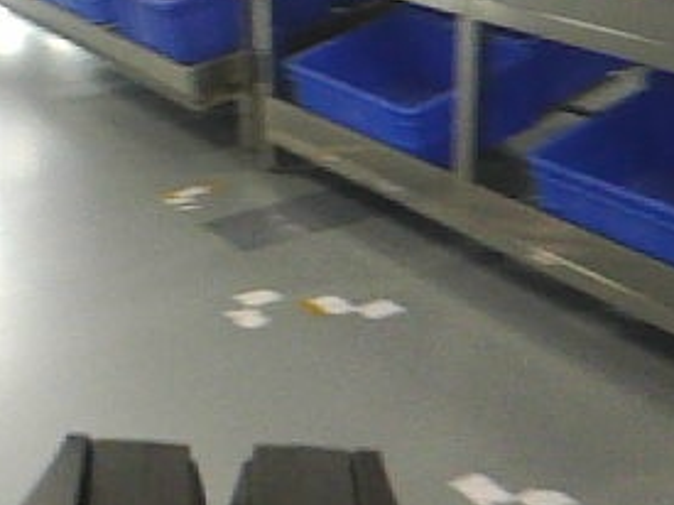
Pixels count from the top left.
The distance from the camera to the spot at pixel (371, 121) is 2.27 m.
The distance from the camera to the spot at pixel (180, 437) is 1.74 m.
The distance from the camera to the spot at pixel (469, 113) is 2.07 m.
